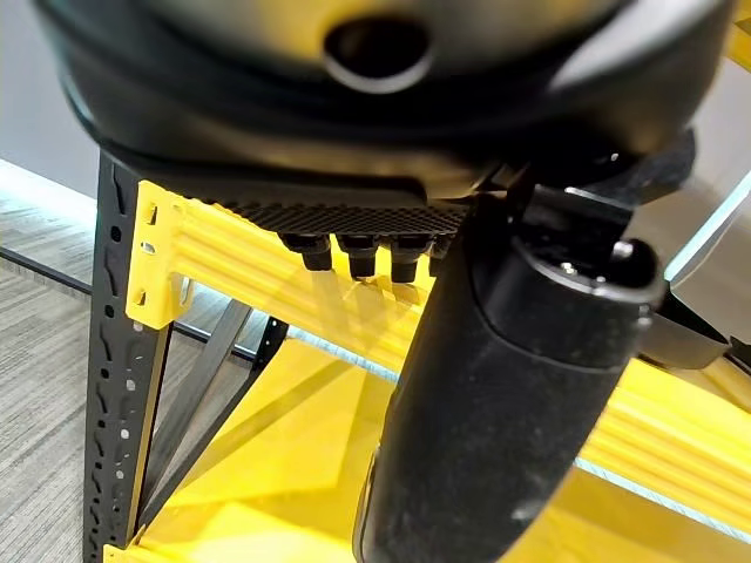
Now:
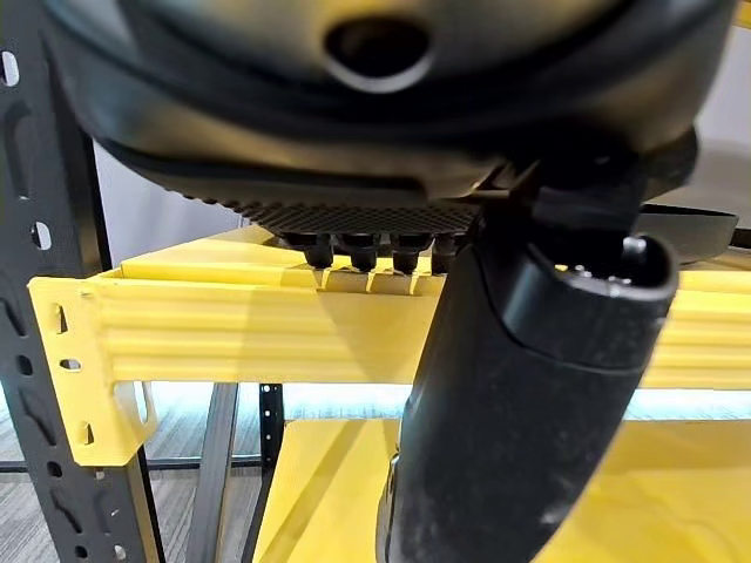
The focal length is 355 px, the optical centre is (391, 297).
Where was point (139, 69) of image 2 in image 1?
on the gripper
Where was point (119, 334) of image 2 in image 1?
[188, 242]
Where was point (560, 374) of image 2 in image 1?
on the gripper
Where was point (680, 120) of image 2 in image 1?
on the gripper
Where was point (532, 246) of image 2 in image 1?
on the gripper
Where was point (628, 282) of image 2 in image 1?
on the gripper
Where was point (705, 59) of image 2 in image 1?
on the gripper
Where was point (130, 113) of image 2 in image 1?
on the gripper
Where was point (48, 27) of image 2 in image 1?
on the gripper
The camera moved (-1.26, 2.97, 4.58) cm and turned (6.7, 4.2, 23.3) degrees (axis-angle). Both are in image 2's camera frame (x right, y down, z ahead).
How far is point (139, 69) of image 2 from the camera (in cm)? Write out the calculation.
Match in image 1: it moves with the camera, so can't triangulate
Depth: about 4.4 cm
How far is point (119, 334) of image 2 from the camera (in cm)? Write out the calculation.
Match in image 1: (188, 242)
Lens distortion: small
Without the rotation = (188, 242) rotated by (-6.7, -4.2, -23.3) degrees = (155, 375)
Shift in y = 375 - 334 = 41 px
Pixels from centre = 375 - 297 = 78 px
Depth = (focal length * move down - pixels from centre * move ahead) / shift = (355 * 2.97 - 78 * 4.58) / 41 = (1054.35 - 357.24) / 41 = 697.11 / 41 = 17.0 cm
